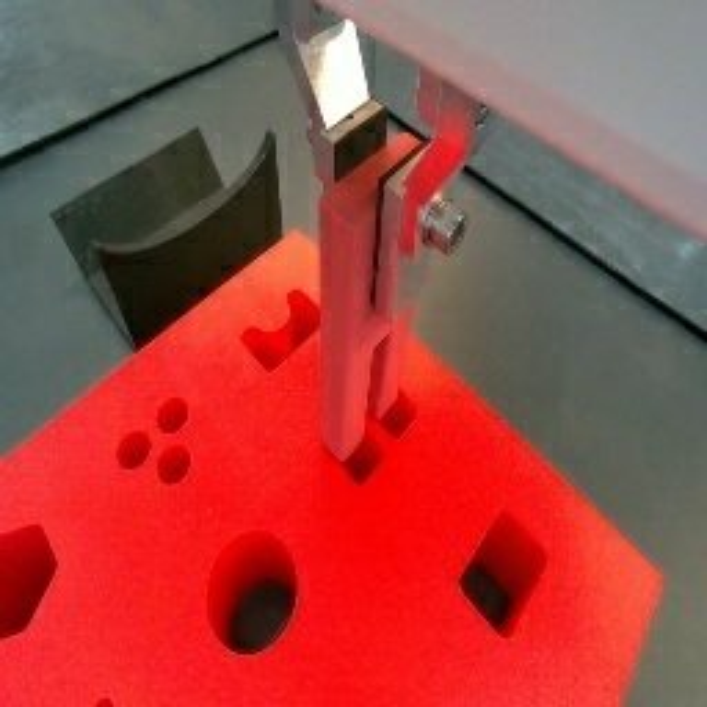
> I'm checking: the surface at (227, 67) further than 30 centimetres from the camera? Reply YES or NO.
YES
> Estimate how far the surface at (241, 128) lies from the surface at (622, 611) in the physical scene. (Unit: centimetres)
That's roughly 40.0 centimetres.
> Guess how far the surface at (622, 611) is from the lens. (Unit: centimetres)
I'd say 16.8 centimetres.
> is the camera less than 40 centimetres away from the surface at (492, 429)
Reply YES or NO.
YES
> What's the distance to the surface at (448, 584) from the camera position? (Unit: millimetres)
171 millimetres from the camera.
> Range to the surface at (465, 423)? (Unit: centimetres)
It's 20.7 centimetres away.
